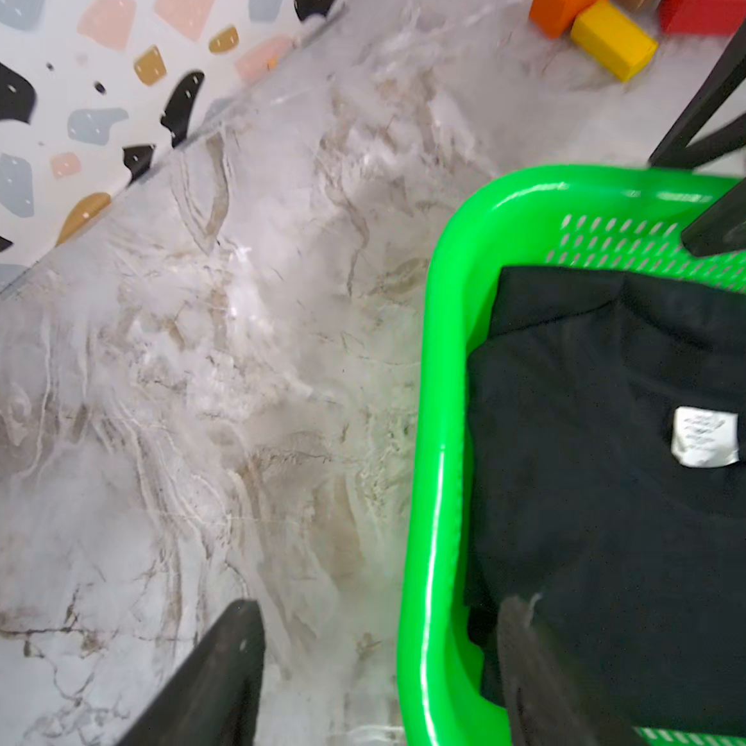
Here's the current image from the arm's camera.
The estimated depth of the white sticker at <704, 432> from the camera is 0.237 m.
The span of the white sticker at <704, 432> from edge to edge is 0.034 m.
